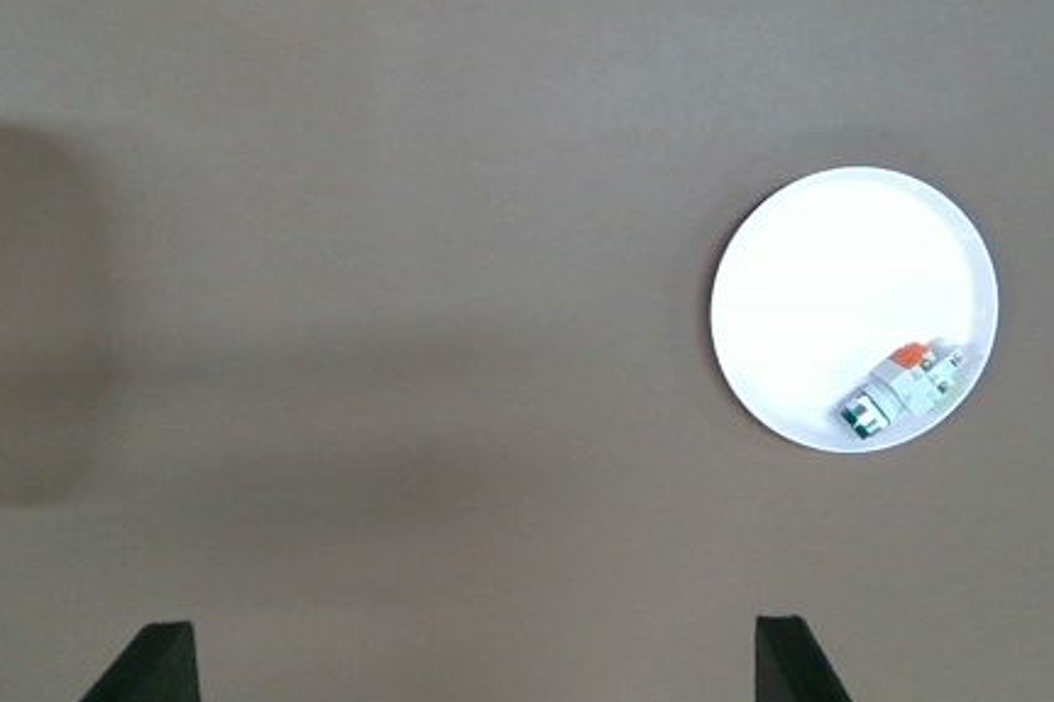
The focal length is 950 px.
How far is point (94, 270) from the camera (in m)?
0.62
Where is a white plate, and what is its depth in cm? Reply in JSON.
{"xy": [857, 265], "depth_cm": 61.4}
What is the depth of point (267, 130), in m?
0.61
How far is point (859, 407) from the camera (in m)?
0.60
